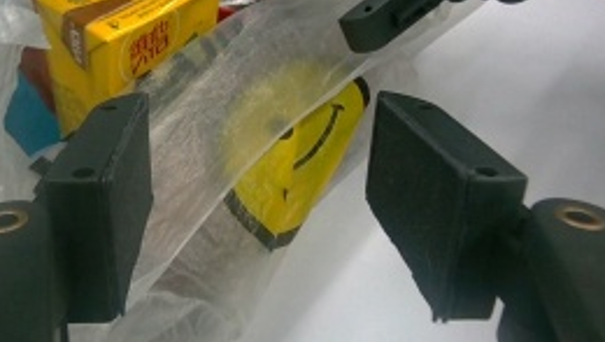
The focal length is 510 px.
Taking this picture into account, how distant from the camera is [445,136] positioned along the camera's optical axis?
0.302ft

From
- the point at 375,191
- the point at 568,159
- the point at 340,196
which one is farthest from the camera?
the point at 568,159

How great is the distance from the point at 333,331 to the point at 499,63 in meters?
0.27

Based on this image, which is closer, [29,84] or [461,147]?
[461,147]

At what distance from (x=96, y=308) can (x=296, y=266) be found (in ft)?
0.57

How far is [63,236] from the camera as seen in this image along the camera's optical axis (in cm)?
7.5

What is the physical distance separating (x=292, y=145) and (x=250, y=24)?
5.8 centimetres

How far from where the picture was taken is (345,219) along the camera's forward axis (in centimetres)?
27.6

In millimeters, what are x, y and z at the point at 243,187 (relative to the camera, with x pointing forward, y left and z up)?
(189, 23, -6)

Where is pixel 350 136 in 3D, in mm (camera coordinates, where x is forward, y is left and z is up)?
(249, -22, 17)

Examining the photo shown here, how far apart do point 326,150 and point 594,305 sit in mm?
172

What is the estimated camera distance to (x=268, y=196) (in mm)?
196

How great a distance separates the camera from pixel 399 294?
0.830 ft

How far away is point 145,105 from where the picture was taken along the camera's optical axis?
0.10 m

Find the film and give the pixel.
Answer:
[201,147]

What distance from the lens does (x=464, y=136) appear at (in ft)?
0.30

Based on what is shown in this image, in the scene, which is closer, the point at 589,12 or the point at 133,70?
the point at 133,70

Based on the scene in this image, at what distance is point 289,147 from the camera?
0.685 ft
